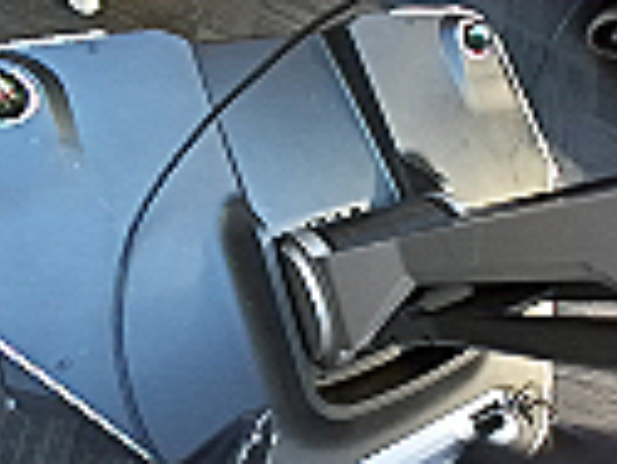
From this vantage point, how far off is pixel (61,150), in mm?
374 millimetres
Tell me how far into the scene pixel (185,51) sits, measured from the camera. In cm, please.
42.7 centimetres
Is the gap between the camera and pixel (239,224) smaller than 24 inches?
Yep
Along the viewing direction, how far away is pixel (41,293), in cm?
35.1 centimetres
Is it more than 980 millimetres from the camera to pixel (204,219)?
Nope
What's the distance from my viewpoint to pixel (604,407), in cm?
92.4 centimetres
